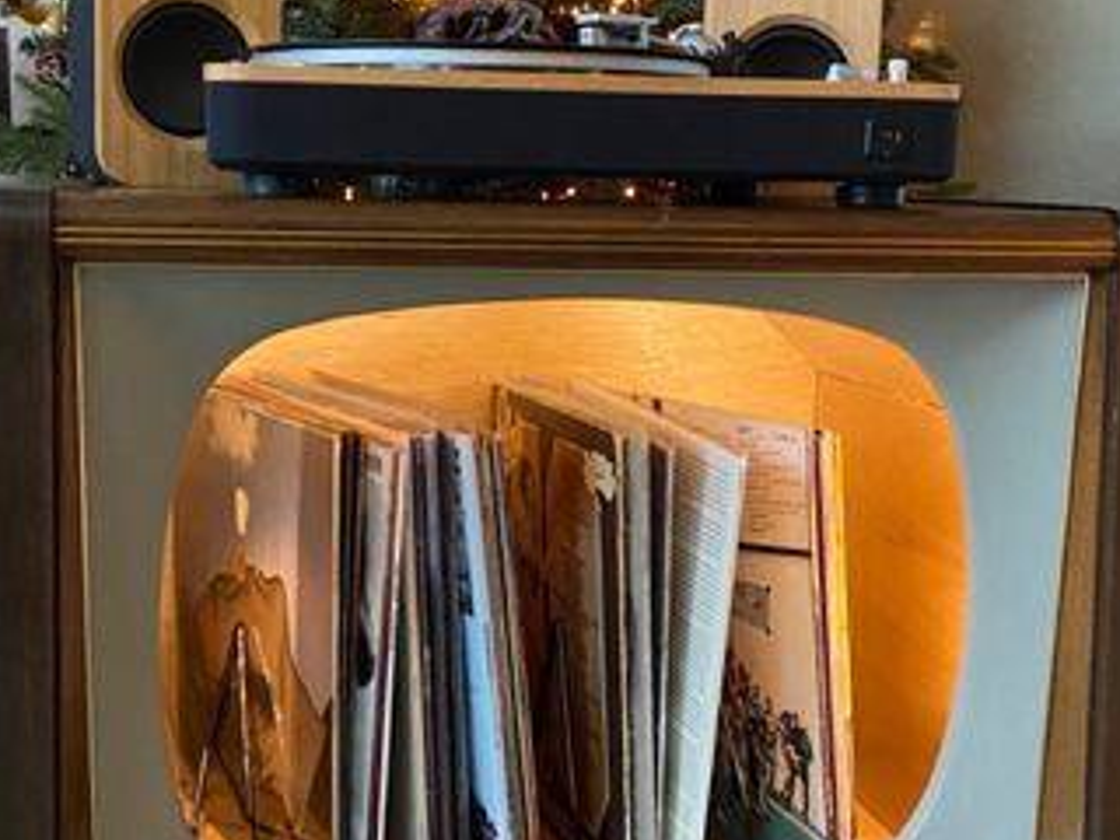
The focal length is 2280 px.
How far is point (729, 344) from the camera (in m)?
1.76
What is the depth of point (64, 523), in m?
1.26
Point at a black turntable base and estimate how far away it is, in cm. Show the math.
Location: (565, 117)
Edge pixels: (208, 103), (957, 138)
Size in the image = sqrt((957 - 208)^2 + (138 - 103)^2) = 750 px
True size: about 41.7 cm
Depth = focal length * true size / size in the image = 2280 * 41.7 / 750 = 126.8 cm
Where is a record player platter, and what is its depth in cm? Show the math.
Location: (481, 57)
Edge pixels: (257, 54), (705, 64)
Size in the image = sqrt((705 - 257)^2 + (64 - 54)^2) = 448 px
True size: about 25.3 cm
Depth = focal length * true size / size in the image = 2280 * 25.3 / 448 = 128.8 cm
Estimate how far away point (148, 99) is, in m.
1.47
